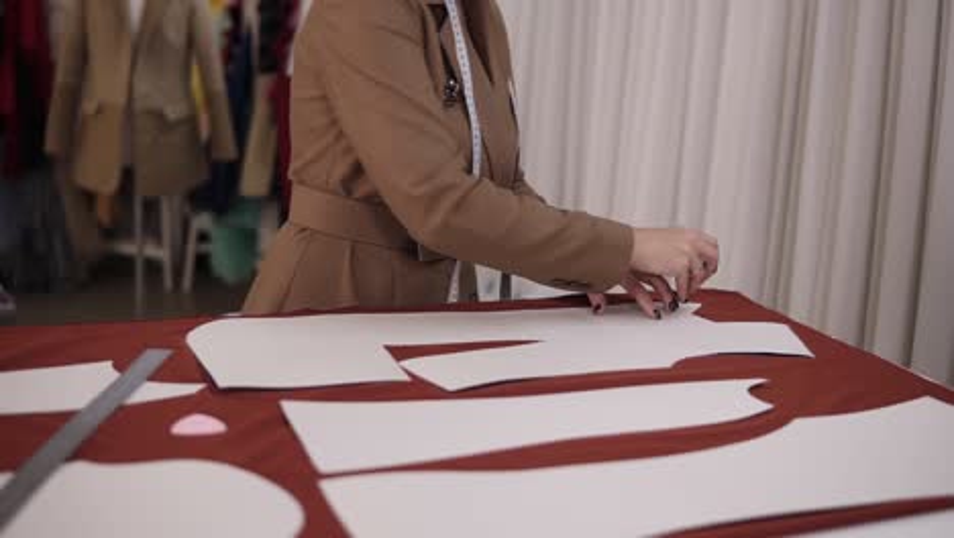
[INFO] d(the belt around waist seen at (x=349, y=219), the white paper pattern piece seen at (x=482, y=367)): 0.7 meters
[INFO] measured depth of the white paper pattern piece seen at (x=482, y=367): 2.5 meters
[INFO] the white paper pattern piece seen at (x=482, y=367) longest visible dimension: 1.1 meters
